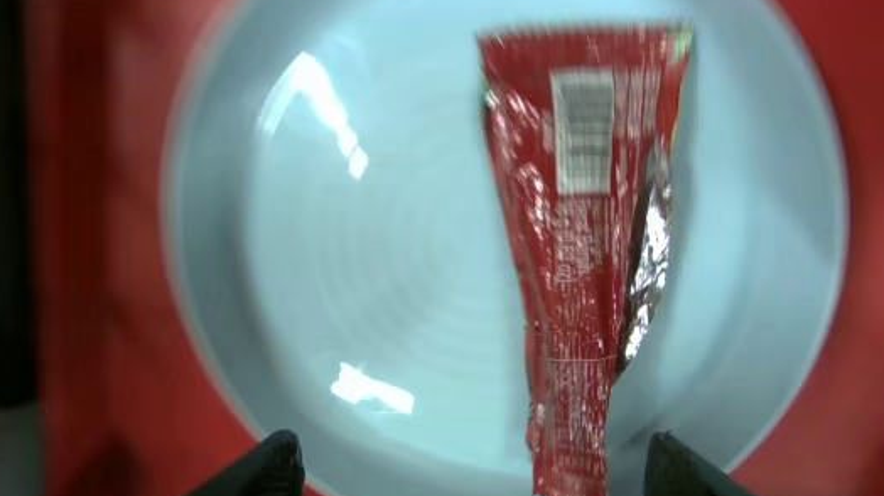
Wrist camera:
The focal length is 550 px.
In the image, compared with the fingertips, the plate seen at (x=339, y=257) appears higher.
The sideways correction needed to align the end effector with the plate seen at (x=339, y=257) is 43 mm left.
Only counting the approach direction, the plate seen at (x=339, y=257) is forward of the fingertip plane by 88 mm.
